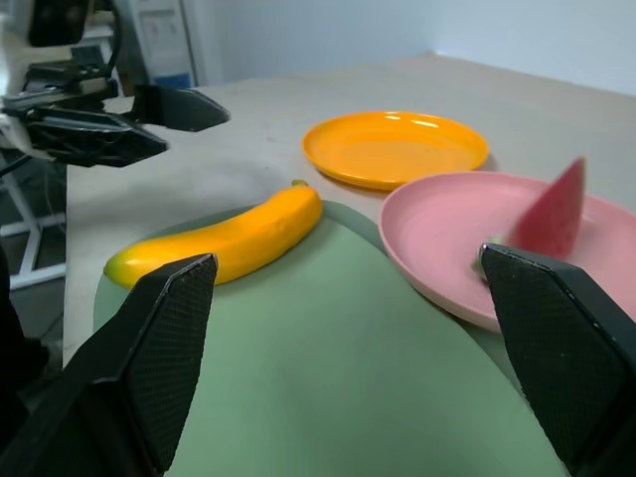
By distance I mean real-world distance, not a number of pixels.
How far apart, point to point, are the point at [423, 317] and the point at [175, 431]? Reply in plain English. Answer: The 3D distance between the point at [423, 317] and the point at [175, 431] comes to 18.8cm.
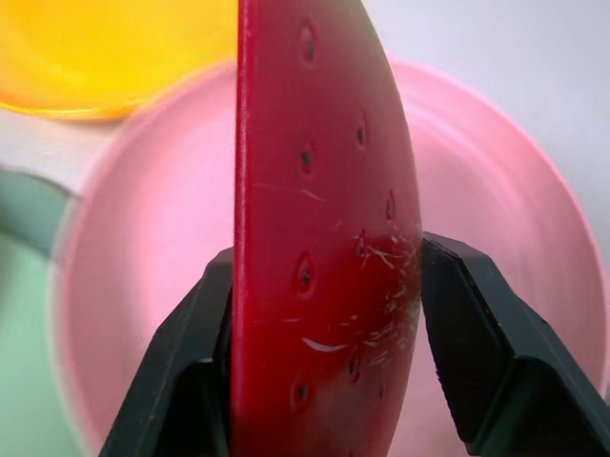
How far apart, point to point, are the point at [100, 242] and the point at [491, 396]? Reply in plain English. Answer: The 3D distance between the point at [100, 242] and the point at [491, 396] comes to 14.9cm.
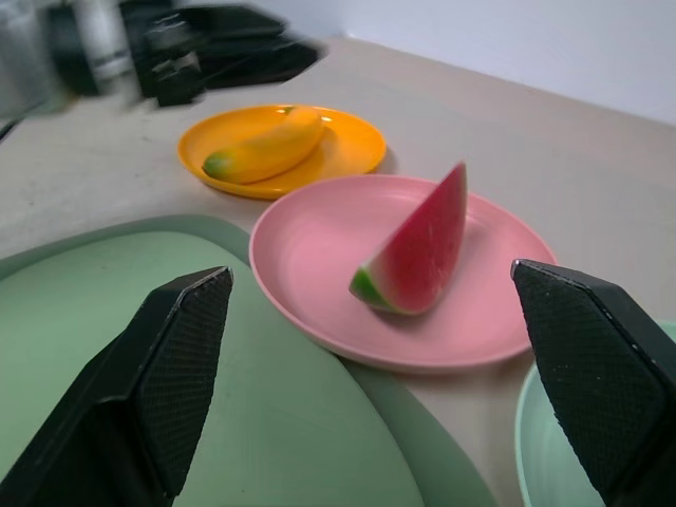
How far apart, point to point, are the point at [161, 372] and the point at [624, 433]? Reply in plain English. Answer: The 3D distance between the point at [161, 372] and the point at [624, 433] comes to 7.3cm.
